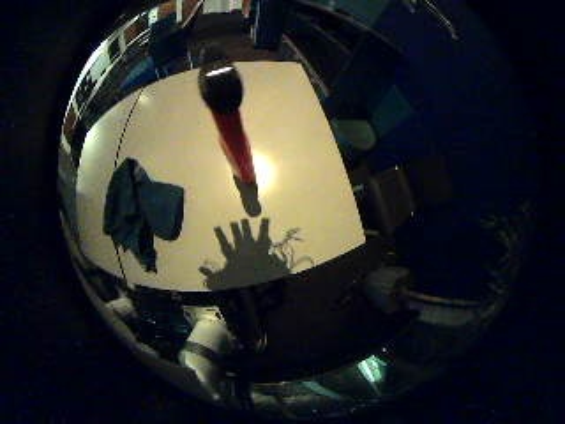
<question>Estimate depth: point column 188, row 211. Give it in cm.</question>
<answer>The camera is 25.9 centimetres from point column 188, row 211.</answer>
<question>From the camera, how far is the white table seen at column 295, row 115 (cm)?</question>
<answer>About 42.2 centimetres.</answer>
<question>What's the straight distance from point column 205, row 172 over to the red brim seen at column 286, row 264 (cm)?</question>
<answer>I can't tell, because I don't see any red brim.</answer>
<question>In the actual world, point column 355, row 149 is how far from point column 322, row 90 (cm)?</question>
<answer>Around 58.8 centimetres.</answer>
